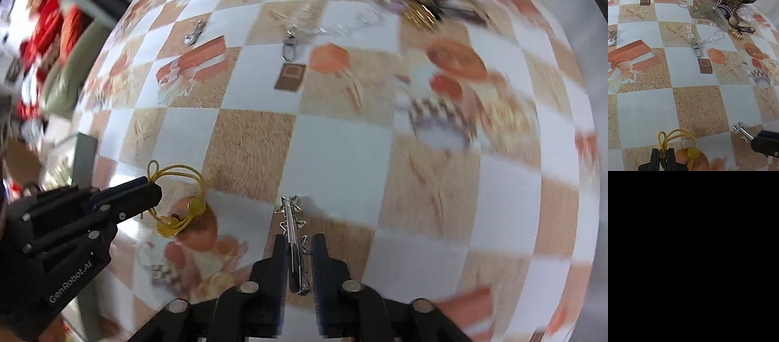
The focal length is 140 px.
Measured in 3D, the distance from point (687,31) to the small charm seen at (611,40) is 12.1 cm.
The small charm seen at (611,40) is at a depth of 17.1 cm.
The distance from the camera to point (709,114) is 17.3 cm.
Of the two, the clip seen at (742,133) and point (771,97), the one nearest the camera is the clip seen at (742,133).
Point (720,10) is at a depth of 28.0 cm.
